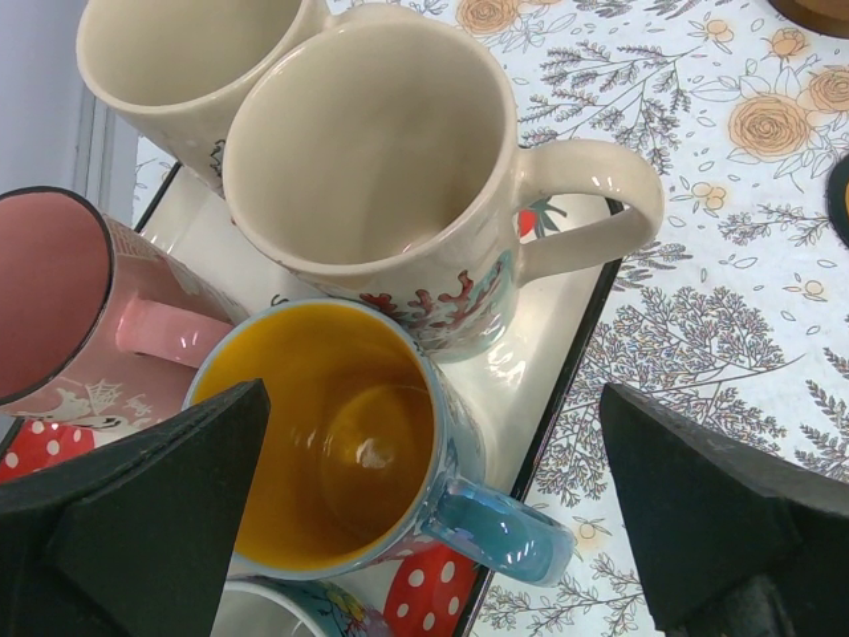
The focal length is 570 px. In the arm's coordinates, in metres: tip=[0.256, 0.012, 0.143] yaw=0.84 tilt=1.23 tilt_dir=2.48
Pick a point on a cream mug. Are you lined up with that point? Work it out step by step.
Cream mug: pixel (384, 178)
Spot straight below the gripper: (444, 411)
Gap right in the image ≈ -0.034 m
Gap up in the image ≈ 0.112 m
Image right, in the arm's axes = (cos(yaw), sin(yaw)) = (cos(0.84), sin(0.84)) = (0.667, 0.745)
Image up, in the arm's axes = (-sin(yaw), cos(yaw)) = (-0.745, 0.667)
Move = gap right × image right + gap up × image up = -0.034 × (0.667, 0.745) + 0.112 × (-0.745, 0.667) = (-0.106, 0.049) m
Target = tip + move = (0.256, 0.012) + (-0.106, 0.049) = (0.150, 0.061) m
Distance to move = √((-0.106)² + 0.049²) = 0.117 m
Lined up (within 0.02 m)? 0.117 ≥ 0.02, so no
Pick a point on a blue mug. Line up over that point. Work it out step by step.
Blue mug: pixel (368, 490)
Spot straight below the gripper: (444, 411)
Gap right in the image ≈ -0.055 m
Gap up in the image ≈ -0.015 m
Image right, in the arm's axes = (cos(yaw), sin(yaw)) = (cos(0.84), sin(0.84)) = (0.667, 0.745)
Image up, in the arm's axes = (-sin(yaw), cos(yaw)) = (-0.745, 0.667)
Move = gap right × image right + gap up × image up = -0.055 × (0.667, 0.745) + (-0.015) × (-0.745, 0.667) = (-0.026, -0.051) m
Target = tip + move = (0.256, 0.012) + (-0.026, -0.051) = (0.230, -0.039) m
Distance to move = √((-0.026)² + (-0.051)²) = 0.057 m
Lined up before the move (within 0.02 m)? 0.057 ≥ 0.02, so no
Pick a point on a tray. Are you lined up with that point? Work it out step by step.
Tray: pixel (512, 381)
Spot straight below the gripper: (444, 411)
Gap right in the image ≈ 0.013 m
Gap up in the image ≈ 0.036 m
Image right, in the arm's axes = (cos(yaw), sin(yaw)) = (cos(0.84), sin(0.84)) = (0.667, 0.745)
Image up, in the arm's axes = (-sin(yaw), cos(yaw)) = (-0.745, 0.667)
Move = gap right × image right + gap up × image up = 0.013 × (0.667, 0.745) + 0.036 × (-0.745, 0.667) = (-0.018, 0.034) m
Target = tip + move = (0.256, 0.012) + (-0.018, 0.034) = (0.238, 0.046) m
Distance to move = √((-0.018)² + 0.034²) = 0.038 m
Lined up (within 0.02 m)? 0.038 ≥ 0.02, so no
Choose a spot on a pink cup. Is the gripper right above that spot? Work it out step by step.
Pink cup: pixel (63, 325)
Spot straight below the gripper: (444, 411)
Gap right in the image ≈ -0.178 m
Gap up in the image ≈ 0.051 m
Image right, in the arm's axes = (cos(yaw), sin(yaw)) = (cos(0.84), sin(0.84)) = (0.667, 0.745)
Image up, in the arm's axes = (-sin(yaw), cos(yaw)) = (-0.745, 0.667)
Move = gap right × image right + gap up × image up = -0.178 × (0.667, 0.745) + 0.051 × (-0.745, 0.667) = (-0.157, -0.099) m
Target = tip + move = (0.256, 0.012) + (-0.157, -0.099) = (0.099, -0.087) m
Distance to move = √((-0.157)² + (-0.099)²) = 0.186 m
Lined up (within 0.02 m)? 0.186 ≥ 0.02, so no
